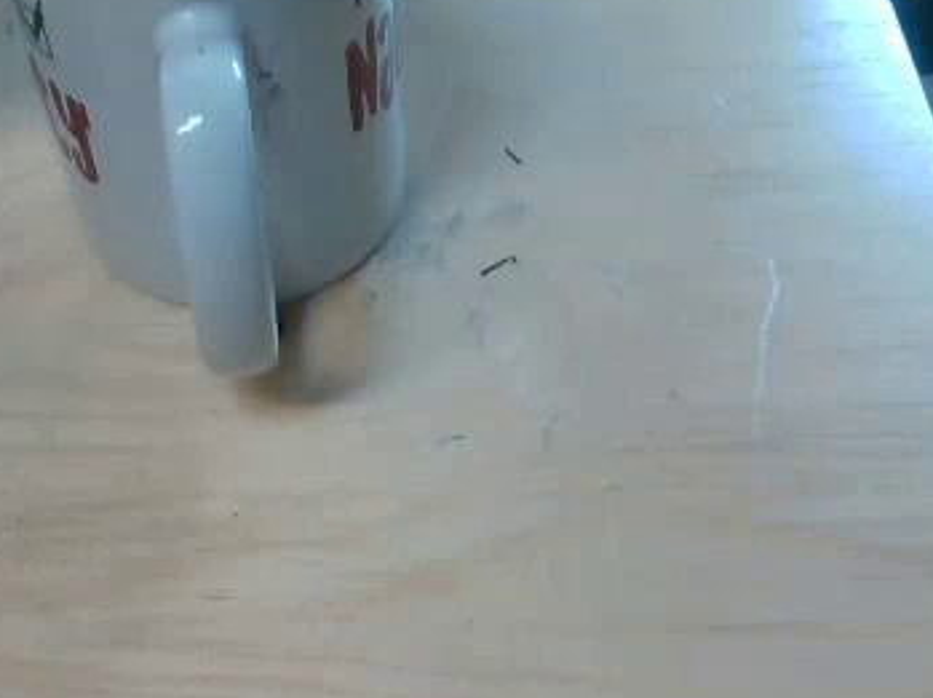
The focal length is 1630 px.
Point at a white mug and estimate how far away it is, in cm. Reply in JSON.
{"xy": [271, 62], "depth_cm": 32.3}
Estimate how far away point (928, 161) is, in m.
0.388
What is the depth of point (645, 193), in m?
0.390
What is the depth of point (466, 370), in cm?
36.3
